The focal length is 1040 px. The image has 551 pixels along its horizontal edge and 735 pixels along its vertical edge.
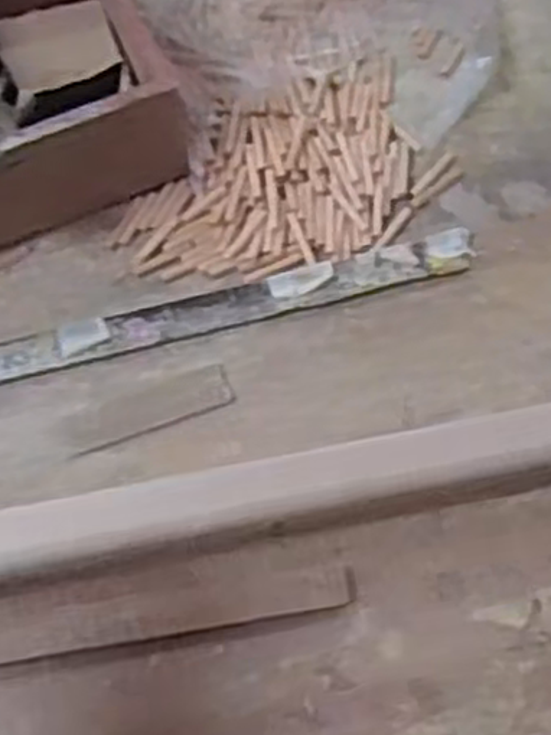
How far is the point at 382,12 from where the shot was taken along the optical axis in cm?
69.4

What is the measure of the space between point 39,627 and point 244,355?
0.619 ft

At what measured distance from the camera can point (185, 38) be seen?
26.03 inches

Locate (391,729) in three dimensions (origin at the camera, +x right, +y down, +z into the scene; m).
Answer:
(0.059, 0.186, 0.527)

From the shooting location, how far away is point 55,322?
24.10 inches

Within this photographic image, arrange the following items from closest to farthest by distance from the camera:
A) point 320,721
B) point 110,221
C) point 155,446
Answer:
point 320,721 → point 155,446 → point 110,221

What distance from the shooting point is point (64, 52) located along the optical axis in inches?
25.32

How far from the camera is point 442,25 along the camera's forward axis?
681mm

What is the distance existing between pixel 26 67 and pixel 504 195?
0.997 ft

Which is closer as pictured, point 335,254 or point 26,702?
point 26,702

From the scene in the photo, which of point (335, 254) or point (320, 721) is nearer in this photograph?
point (320, 721)

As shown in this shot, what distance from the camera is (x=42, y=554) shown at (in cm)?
56.1

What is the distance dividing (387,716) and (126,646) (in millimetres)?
140

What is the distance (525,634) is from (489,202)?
26.4cm

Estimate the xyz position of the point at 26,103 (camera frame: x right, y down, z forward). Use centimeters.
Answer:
(-13.9, -14.8, 58.5)

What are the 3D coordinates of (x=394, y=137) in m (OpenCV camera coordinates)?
(0.075, -0.145, 0.655)

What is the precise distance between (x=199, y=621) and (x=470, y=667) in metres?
0.144

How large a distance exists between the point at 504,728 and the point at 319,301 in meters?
0.258

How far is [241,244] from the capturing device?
627 mm

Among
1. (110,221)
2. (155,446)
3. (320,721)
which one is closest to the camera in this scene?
(320,721)

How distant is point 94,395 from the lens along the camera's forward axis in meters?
0.597

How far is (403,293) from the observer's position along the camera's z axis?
2.029 ft

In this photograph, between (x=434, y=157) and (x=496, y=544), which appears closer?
(x=496, y=544)
